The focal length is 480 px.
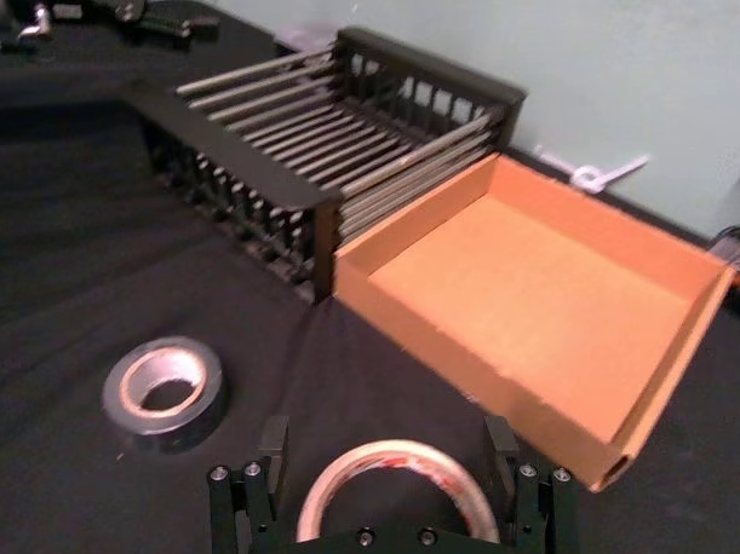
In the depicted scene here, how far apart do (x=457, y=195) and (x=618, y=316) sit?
6.00 inches

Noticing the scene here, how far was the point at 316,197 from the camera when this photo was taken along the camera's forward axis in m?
0.270

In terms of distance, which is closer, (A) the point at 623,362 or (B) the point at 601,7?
(A) the point at 623,362

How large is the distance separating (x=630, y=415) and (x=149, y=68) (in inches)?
25.57

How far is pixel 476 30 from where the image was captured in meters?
0.494

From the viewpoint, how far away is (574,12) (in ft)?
1.372

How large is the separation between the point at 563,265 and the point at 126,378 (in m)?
0.313

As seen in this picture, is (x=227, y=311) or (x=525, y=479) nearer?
(x=525, y=479)

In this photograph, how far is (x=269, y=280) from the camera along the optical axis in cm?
34.3

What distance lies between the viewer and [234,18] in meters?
0.769

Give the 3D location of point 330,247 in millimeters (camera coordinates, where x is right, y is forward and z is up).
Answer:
(-25, 301, 19)

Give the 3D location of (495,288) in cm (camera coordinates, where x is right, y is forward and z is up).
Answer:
(9.3, 35.1, -0.9)

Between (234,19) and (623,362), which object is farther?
(234,19)

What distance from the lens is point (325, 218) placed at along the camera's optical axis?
28.1 centimetres

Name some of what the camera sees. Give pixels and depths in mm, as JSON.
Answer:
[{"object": "roll", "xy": [391, 489], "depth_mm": 239}]

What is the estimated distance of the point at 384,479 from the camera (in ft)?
0.796

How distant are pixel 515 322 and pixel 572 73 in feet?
0.866

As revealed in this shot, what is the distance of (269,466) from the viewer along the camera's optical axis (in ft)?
0.508
